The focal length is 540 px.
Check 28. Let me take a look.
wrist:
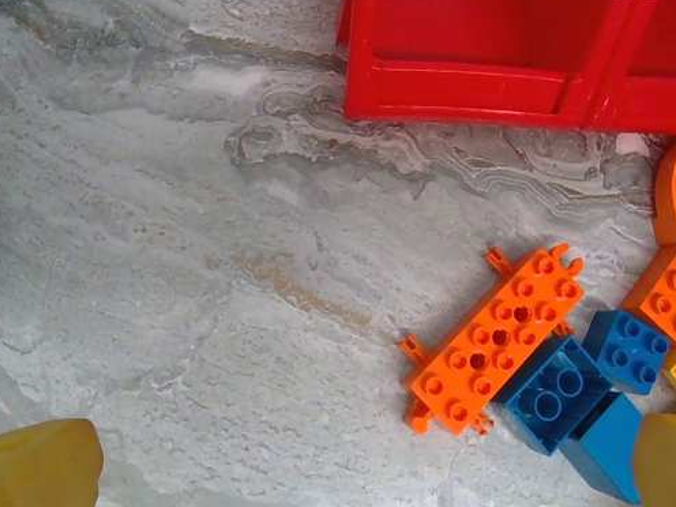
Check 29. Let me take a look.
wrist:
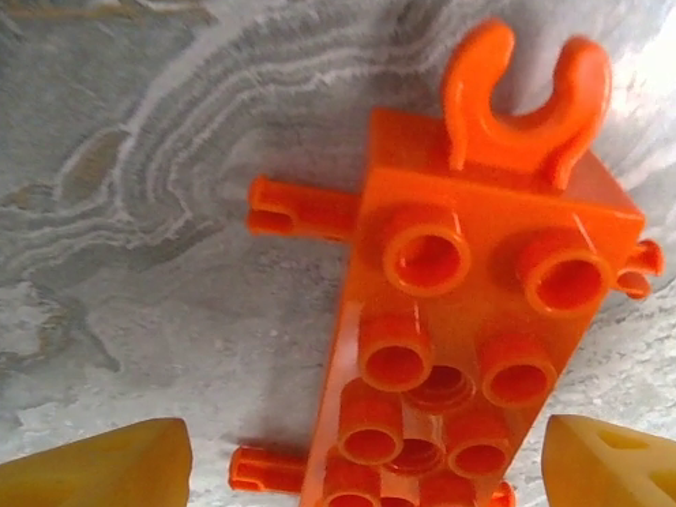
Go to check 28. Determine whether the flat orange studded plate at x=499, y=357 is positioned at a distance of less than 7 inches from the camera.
No
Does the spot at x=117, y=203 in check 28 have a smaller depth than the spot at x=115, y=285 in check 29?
No
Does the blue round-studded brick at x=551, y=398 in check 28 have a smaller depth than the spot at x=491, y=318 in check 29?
No
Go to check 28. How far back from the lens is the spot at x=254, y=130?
Around 10.6 inches
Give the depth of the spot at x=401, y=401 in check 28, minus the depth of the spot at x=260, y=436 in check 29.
5.6 inches
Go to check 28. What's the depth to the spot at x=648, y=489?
Around 3.5 inches
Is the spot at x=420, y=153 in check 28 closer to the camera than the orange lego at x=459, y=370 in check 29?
No
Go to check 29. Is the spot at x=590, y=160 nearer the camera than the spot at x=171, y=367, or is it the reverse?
The spot at x=590, y=160
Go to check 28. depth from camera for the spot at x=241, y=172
Around 10.5 inches
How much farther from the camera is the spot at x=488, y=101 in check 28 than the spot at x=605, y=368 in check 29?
6.0 inches
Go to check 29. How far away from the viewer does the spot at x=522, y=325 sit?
Around 2.6 inches
